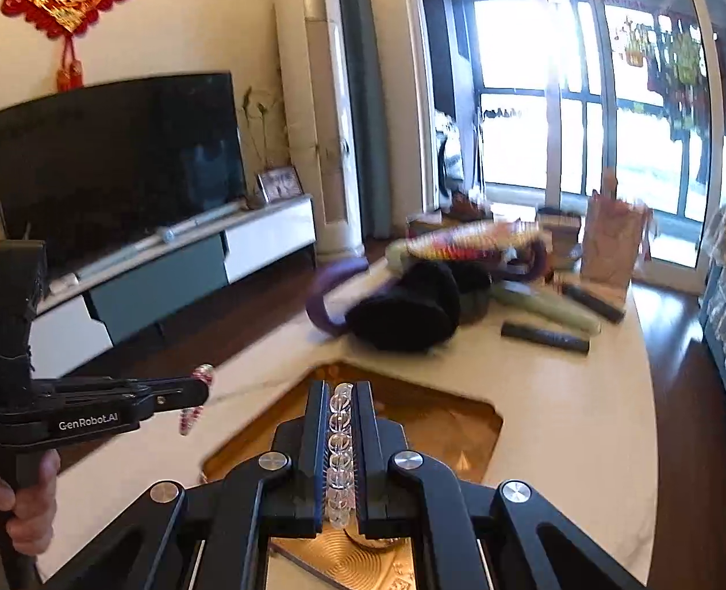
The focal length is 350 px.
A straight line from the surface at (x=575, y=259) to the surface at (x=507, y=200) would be two hundred seventy-three centimetres long.
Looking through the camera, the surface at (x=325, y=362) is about forty-seven centimetres away.
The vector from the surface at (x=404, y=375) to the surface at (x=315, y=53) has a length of one hundred seventy-six centimetres.
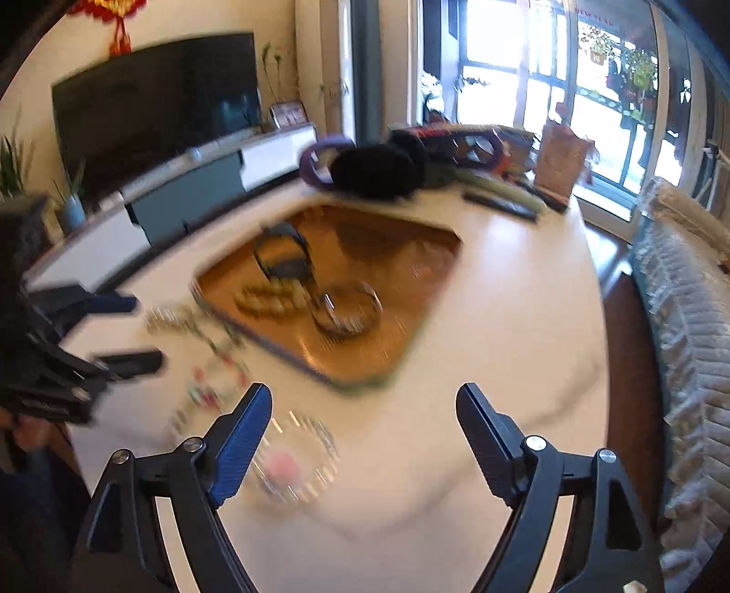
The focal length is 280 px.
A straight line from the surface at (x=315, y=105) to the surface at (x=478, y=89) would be two hundred thirty-three centimetres long.
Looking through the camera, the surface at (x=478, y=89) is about two hundred thirty-five centimetres away.
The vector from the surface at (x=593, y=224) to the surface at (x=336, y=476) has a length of two hundred twenty-five centimetres.
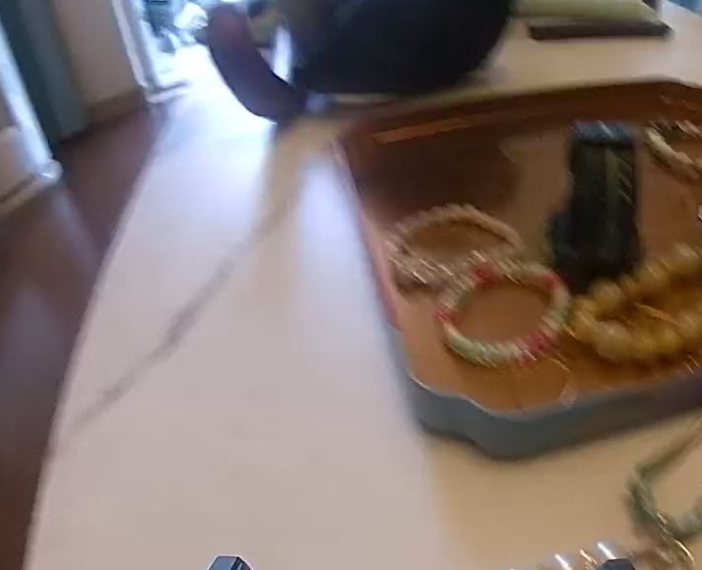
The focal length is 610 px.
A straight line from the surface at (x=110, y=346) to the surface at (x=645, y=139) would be thirty-one centimetres long.
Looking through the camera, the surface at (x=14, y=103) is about one hundred fifty-one centimetres away.
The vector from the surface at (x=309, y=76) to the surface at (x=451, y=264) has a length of twenty-two centimetres.
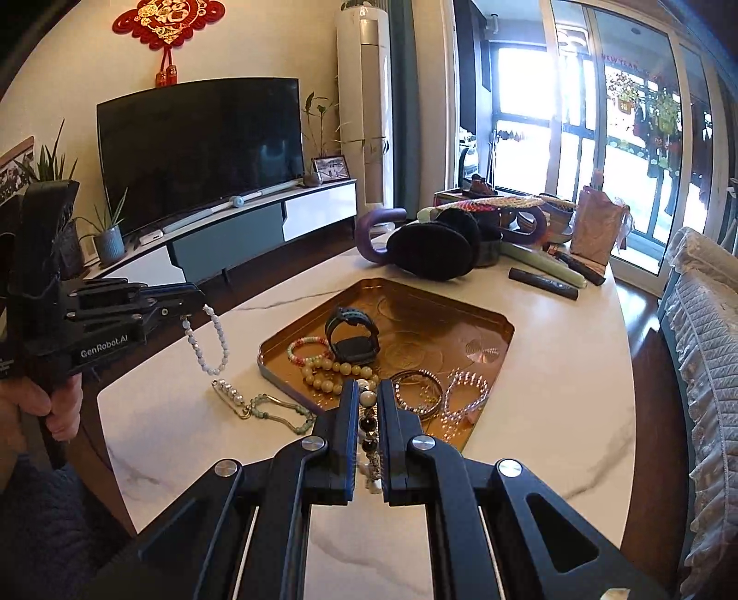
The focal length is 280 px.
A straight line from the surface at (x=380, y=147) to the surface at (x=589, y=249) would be one hundred forty-seven centimetres long.
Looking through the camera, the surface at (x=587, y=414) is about twenty-three centimetres away.
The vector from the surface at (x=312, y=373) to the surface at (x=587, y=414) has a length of thirty-two centimetres.
